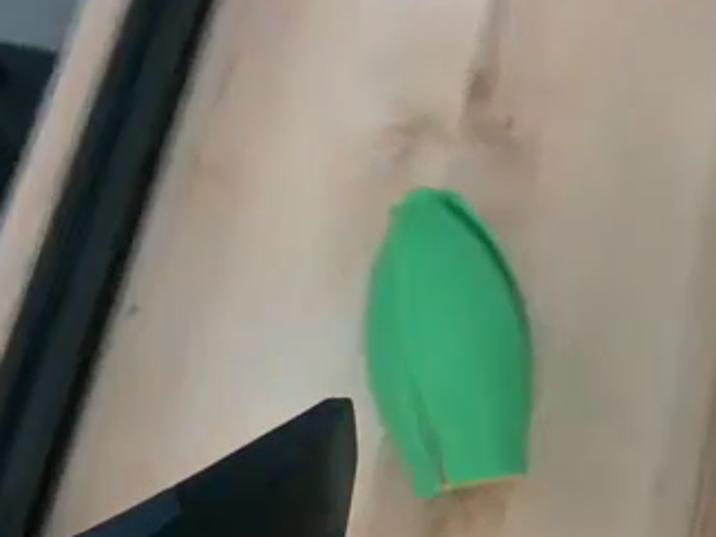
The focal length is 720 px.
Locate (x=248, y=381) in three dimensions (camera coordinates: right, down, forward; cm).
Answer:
(-3.4, 3.7, 24.0)

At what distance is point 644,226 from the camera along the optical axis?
0.23m

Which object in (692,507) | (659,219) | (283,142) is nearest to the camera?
(692,507)

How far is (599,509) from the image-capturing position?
0.703ft

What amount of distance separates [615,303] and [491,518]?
0.08m

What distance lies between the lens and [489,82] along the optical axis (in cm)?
25.6

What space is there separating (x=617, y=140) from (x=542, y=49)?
44mm

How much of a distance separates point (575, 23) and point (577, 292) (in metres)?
0.10

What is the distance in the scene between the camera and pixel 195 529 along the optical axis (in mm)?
68

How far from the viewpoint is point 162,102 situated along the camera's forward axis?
0.842 ft

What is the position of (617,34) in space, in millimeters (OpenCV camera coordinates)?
(95, -86, 254)

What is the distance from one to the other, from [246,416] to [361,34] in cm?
14.0

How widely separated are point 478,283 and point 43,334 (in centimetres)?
13.6

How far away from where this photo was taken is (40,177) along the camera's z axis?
0.26 metres

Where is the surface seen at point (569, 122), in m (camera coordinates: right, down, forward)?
(0.075, -0.052, 0.248)

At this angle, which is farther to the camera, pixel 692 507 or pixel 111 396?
pixel 111 396

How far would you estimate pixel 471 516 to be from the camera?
219mm

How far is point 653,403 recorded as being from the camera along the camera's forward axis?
220 millimetres

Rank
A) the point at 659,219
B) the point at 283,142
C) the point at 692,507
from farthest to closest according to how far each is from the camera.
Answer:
1. the point at 283,142
2. the point at 659,219
3. the point at 692,507

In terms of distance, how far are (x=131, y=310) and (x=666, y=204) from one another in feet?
0.60

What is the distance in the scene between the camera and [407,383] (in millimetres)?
194

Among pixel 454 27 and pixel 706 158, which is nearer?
pixel 706 158

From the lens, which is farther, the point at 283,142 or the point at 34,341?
the point at 283,142
